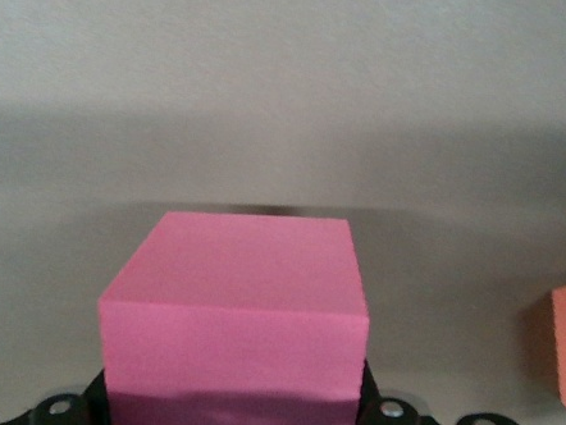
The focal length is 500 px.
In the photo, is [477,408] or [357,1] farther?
[477,408]

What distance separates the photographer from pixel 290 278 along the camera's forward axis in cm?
13.3

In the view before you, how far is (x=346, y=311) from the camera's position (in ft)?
0.39

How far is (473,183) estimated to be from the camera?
0.20m

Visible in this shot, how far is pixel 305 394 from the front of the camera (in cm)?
12.2

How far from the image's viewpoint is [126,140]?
19.1 cm

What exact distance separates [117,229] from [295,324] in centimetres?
11.1

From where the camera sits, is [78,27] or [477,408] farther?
[477,408]

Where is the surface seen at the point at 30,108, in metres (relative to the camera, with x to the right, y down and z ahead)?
(-0.097, -0.040, 0.187)

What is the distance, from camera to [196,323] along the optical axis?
118mm

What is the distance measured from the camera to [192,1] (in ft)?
0.58

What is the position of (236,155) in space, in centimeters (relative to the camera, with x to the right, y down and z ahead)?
(-1.8, -2.3, 19.4)

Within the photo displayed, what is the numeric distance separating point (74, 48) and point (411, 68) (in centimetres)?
12.7

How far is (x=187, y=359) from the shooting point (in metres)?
0.12

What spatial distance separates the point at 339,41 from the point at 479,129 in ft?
0.21

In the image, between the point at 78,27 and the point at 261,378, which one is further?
the point at 78,27

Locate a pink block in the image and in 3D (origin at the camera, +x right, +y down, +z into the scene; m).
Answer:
[233, 315], at (-0.012, 0.024, 0.118)
